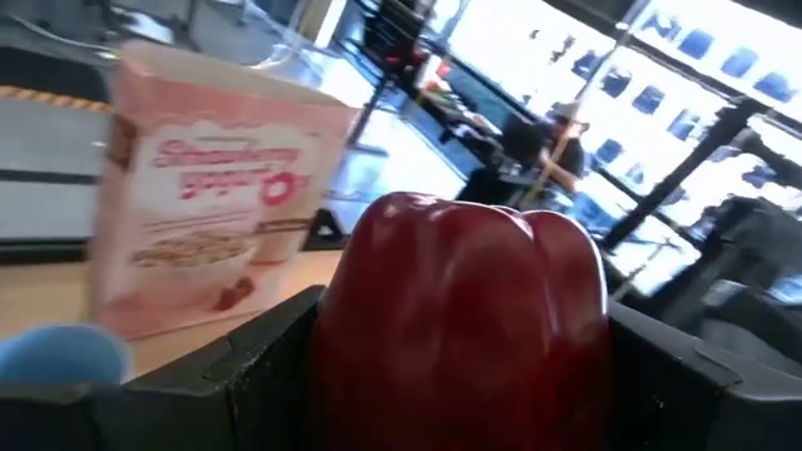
Input: The camera defines the axes x right, y down, z forward. What's the position of the small blue cup relative to it in inches?
Output: -9.6, 3.6, 11.5
